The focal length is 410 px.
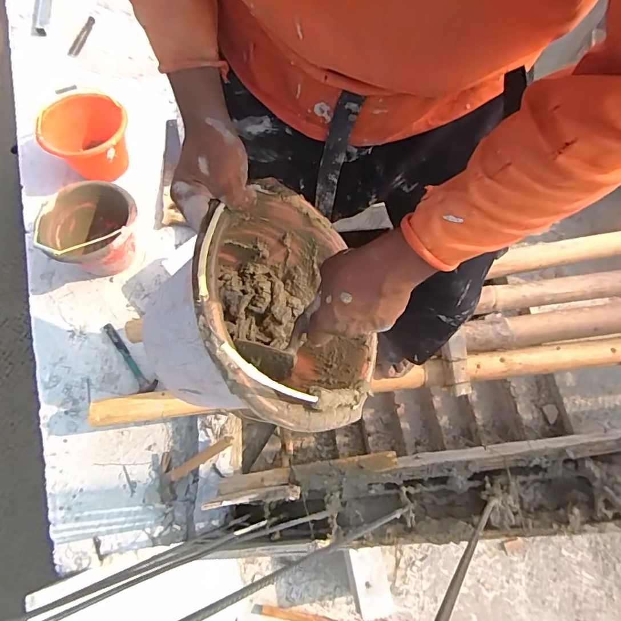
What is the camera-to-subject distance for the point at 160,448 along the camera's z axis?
116.2cm

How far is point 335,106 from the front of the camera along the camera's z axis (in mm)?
404

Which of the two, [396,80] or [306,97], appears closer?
[396,80]

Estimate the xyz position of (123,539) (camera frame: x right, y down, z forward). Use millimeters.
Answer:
(-498, 608, 1082)

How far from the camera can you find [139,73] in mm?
1716

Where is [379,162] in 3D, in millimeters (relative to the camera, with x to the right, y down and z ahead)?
(83, -179, 495)

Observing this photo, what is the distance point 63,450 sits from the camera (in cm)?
116.0

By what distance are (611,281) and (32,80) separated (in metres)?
2.131

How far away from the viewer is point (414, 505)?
2.644ft

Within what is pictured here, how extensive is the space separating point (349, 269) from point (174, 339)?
0.199m

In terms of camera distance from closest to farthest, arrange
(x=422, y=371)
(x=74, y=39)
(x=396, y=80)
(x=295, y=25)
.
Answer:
(x=295, y=25) < (x=396, y=80) < (x=422, y=371) < (x=74, y=39)

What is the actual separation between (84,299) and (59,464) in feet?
1.630

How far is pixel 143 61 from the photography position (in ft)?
5.676

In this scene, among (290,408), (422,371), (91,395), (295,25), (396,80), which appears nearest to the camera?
(295,25)

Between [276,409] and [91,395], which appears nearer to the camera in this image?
[276,409]

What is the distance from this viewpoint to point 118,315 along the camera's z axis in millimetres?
1297

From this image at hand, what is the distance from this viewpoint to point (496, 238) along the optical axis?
1.000ft

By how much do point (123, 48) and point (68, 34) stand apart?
23.3cm

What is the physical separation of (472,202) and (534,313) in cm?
93.8

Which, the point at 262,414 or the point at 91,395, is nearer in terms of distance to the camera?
the point at 262,414

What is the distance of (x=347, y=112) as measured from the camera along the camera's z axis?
403mm

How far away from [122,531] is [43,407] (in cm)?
42.3

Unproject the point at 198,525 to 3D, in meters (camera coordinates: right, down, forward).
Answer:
(-0.286, 0.553, 1.046)
